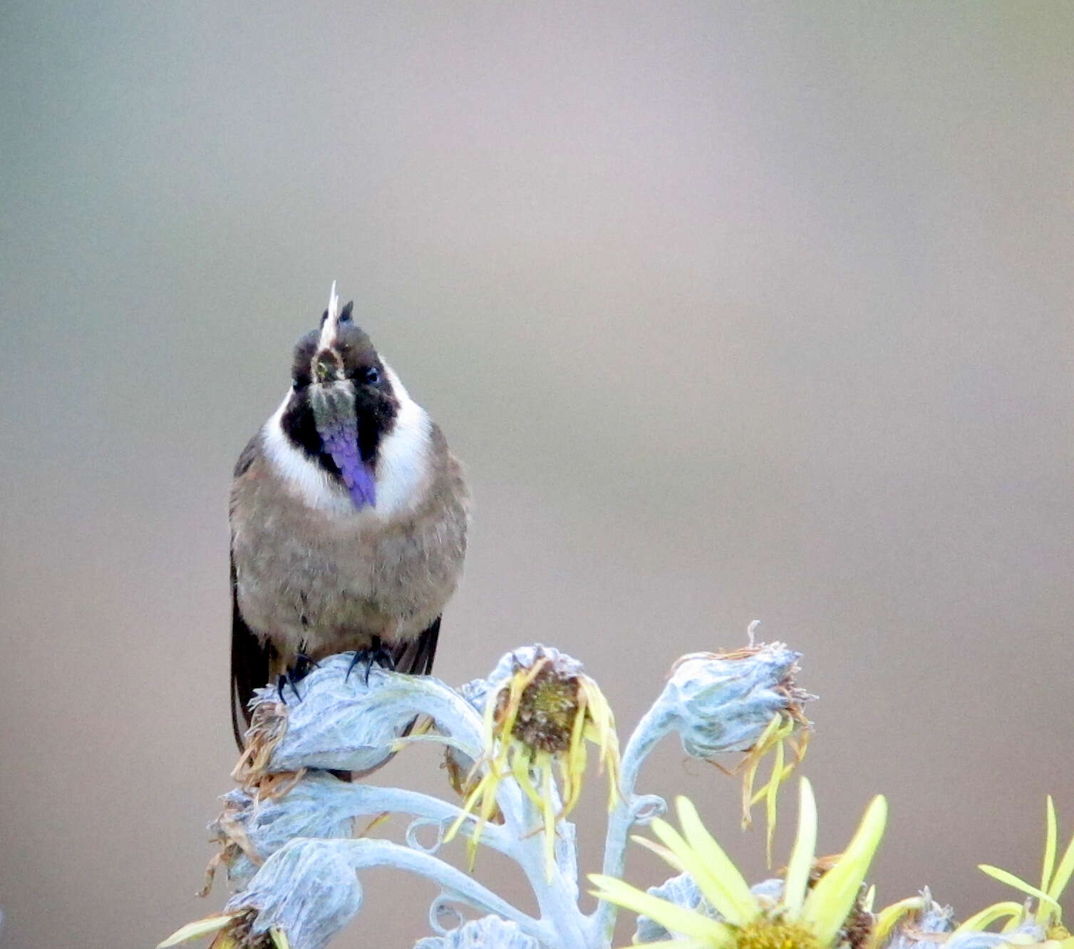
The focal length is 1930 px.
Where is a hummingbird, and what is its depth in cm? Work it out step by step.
Position in the image: (343, 521)
Endpoints: (239, 747), (353, 302)
Size in pixels = sqrt((353 - 239)**2 + (747 - 302)**2) = 459 px
Physical size ~ 9.0 cm
Distance from the camera = focal length * physical size / size in pixels = 1930 * 9.0 / 459 = 37.8 cm
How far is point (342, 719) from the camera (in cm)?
28.7
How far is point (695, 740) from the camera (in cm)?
27.1
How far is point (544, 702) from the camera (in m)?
0.262
